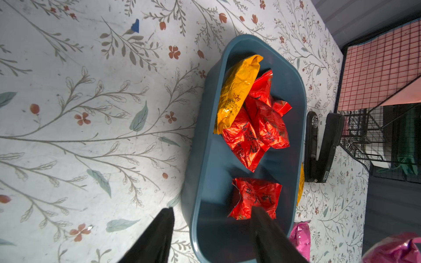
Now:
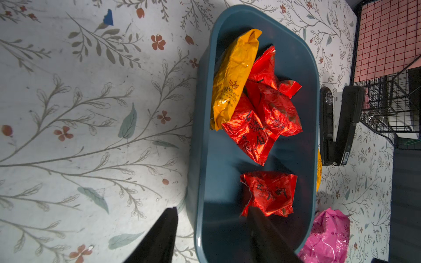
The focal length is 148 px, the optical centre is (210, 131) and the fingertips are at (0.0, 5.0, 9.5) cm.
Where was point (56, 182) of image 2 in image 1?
[69, 161]
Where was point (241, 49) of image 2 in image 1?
[245, 69]
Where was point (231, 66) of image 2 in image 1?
[236, 82]
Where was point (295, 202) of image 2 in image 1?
[278, 209]
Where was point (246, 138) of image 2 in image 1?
[240, 146]
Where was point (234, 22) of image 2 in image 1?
[242, 47]
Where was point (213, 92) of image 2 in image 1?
[219, 101]
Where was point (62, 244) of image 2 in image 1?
[65, 220]
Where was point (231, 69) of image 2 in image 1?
[235, 85]
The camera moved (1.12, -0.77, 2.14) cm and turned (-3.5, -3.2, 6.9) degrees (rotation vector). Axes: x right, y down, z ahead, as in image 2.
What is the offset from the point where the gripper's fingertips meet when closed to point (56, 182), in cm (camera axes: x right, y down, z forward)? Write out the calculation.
In image 1: (69, 161)
Lens distortion: small
Corrected for the turn = (69, 161) rotated by (3.5, 3.2, -6.9) degrees = (89, 166)
Parallax in x = 89 - 56 = 33 px
Pixels from centre = 89 - 210 = -121 px
Depth = (focal length · move right - pixels from centre · move ahead) / parallax = (148 · 1.12 - (-121) · 2.14) / 33 = (165.76 - (-258.94)) / 33 = 424.7 / 33 = 12.9 cm
Right of the camera ≈ -13.5 cm
Down from the camera ≈ 4.2 cm
Offset = (right, down, depth) - fingertips = (-13.5, 4.2, 12.9) - (0.0, 5.0, 9.5) = (-13.5, -0.8, 3.4) cm
Is that point where the fingertips would close? no
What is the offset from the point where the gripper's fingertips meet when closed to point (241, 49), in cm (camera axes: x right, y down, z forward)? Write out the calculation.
In image 1: (245, 69)
Lens distortion: small
Corrected for the turn = (245, 69) rotated by (3.5, 3.2, -6.9) degrees = (246, 53)
Parallax in x = 246 - 241 = 5 px, too small to triangulate
Depth by eye ≈ 14.4 cm
Right of the camera ≈ 3.1 cm
Down from the camera ≈ -7.5 cm
Offset = (right, down, depth) - fingertips = (3.1, -7.5, 14.4) - (0.0, 5.0, 9.5) = (3.1, -12.5, 4.9) cm
Is that point where the fingertips would close? no
